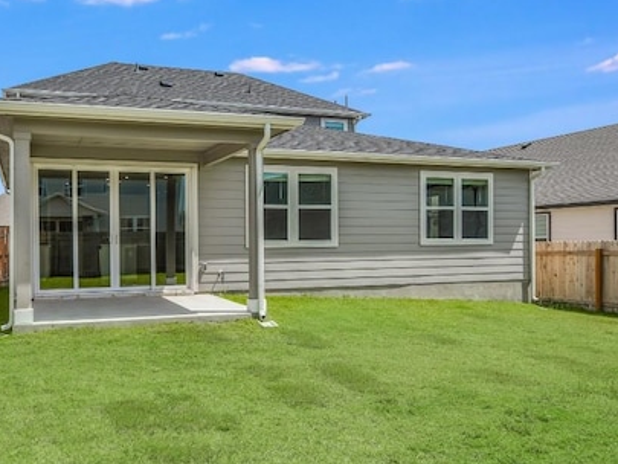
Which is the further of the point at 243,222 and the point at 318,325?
the point at 243,222

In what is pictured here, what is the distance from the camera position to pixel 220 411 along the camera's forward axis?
4484mm

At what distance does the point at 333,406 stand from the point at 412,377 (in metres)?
1.27

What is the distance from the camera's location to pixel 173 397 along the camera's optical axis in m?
4.78

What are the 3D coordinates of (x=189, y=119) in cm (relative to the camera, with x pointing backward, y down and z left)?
(-762, -147, 156)

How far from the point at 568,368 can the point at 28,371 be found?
552cm

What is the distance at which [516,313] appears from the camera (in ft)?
36.6

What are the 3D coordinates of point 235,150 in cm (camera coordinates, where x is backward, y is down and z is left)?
(-908, -126, 114)

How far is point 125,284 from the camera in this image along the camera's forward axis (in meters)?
10.3

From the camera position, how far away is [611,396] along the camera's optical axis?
538 cm

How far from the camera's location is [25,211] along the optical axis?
278 inches

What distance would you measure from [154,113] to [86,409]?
4148 mm

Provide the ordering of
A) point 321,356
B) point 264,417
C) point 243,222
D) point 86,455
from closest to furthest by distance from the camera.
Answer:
point 86,455
point 264,417
point 321,356
point 243,222

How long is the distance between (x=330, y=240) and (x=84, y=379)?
22.9 feet

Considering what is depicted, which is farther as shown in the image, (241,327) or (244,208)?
(244,208)

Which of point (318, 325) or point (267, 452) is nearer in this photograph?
point (267, 452)

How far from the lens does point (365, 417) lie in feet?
14.8

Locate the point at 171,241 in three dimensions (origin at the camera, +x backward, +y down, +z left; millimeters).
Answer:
(-10526, 180, 2503)

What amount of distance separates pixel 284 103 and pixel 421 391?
11.9m

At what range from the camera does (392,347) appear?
7188 mm

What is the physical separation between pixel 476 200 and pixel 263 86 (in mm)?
6867

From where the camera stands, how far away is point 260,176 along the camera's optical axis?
8.41 m

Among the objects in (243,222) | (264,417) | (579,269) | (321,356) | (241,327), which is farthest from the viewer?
(579,269)
